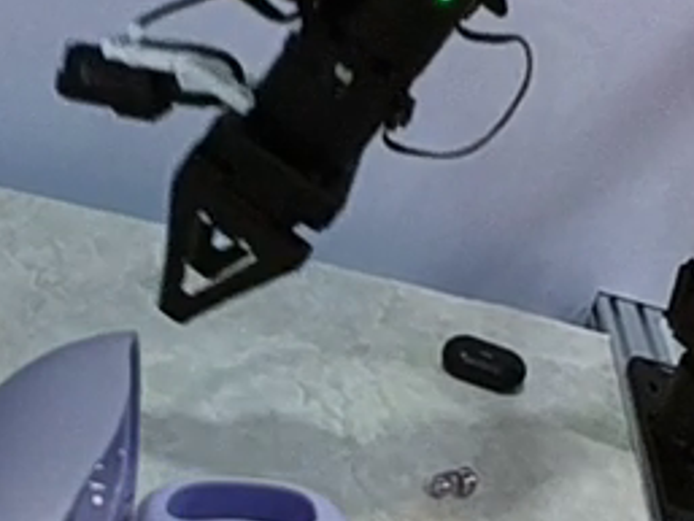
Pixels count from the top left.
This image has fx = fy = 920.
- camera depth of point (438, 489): 58.1cm
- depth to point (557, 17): 77.2cm
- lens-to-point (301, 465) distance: 57.3cm
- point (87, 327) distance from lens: 65.3cm
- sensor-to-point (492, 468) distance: 61.2cm
